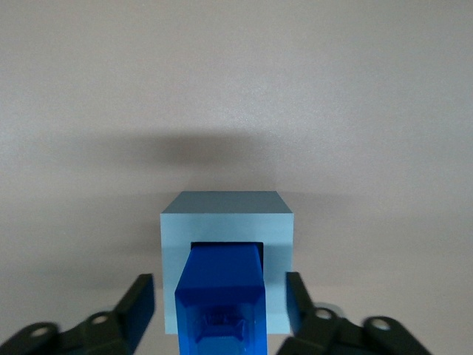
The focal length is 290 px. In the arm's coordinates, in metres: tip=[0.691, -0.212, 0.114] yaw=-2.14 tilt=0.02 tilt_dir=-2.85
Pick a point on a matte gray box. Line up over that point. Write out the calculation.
Matte gray box: at (225, 221)
Going straight down, the gripper lands at: (221, 275)
Error right in the picture ≈ 0.000 m
Error up in the picture ≈ 0.018 m
Picture right, in the arm's axes = (cos(yaw), sin(yaw)) = (cos(-2.14), sin(-2.14)) = (-0.539, -0.842)
Picture up, in the arm's axes = (-sin(yaw), cos(yaw)) = (0.842, -0.539)
Move = error right * picture right + error up * picture up = 0.000 * (-0.539, -0.842) + 0.018 * (0.842, -0.539) = (0.015, -0.010) m
Target = tip + move = (0.691, -0.212) + (0.015, -0.010) = (0.706, -0.222) m
Length of the move = sqrt(0.015^2 + (-0.010)^2) = 0.018 m
Lined up before moving (within 0.02 m)? 0.018 < 0.02, so yes
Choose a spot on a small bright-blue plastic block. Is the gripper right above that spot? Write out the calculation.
Small bright-blue plastic block: at (221, 296)
Going straight down, the gripper lands at: (221, 275)
Error right in the picture ≈ 0.000 m
Error up in the picture ≈ -0.004 m
Picture right, in the arm's axes = (cos(yaw), sin(yaw)) = (cos(-2.14), sin(-2.14)) = (-0.539, -0.842)
Picture up, in the arm's axes = (-sin(yaw), cos(yaw)) = (0.842, -0.539)
Move = error right * picture right + error up * picture up = 0.000 * (-0.539, -0.842) + (-0.004) * (0.842, -0.539) = (-0.003, 0.002) m
Target = tip + move = (0.691, -0.212) + (-0.003, 0.002) = (0.688, -0.210) m
Length of the move = sqrt((-0.003)^2 + 0.002^2) = 0.004 m
Lined up (within 0.02 m)? 0.004 < 0.02, so yes
